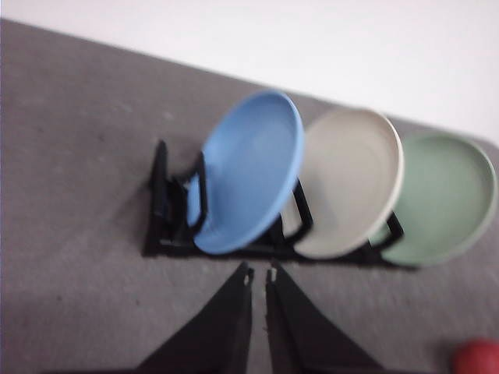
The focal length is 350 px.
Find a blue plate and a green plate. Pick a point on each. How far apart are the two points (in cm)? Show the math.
Blue plate: at (253, 149), depth ≈ 44.2 cm
Green plate: at (447, 200), depth ≈ 49.5 cm
Gap across the image ≈ 27.7 cm
Depth gap = 49.5 - 44.2 = 5.3 cm
Straight-line distance = √(gap across the image² + depth gap²) = √(27.7² + 5.3²) = 28.2 cm
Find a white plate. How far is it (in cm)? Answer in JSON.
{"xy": [352, 169], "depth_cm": 46.1}
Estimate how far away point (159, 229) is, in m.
0.379
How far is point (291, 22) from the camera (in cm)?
71.6
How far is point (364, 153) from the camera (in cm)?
45.2
